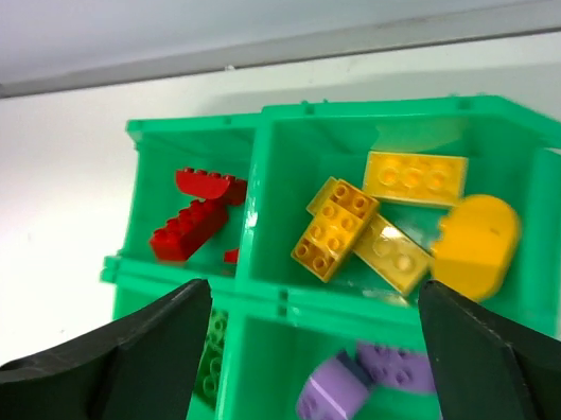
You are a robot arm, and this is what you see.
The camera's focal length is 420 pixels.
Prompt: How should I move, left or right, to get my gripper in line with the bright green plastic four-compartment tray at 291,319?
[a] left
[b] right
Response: a

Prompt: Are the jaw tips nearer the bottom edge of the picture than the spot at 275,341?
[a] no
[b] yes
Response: a

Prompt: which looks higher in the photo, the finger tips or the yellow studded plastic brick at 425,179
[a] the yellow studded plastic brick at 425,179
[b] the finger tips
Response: a

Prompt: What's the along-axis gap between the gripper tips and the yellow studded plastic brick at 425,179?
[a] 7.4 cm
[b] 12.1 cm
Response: b

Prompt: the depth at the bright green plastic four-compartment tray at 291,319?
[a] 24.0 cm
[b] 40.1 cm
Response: a

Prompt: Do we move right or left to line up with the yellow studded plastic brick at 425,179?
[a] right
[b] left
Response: a

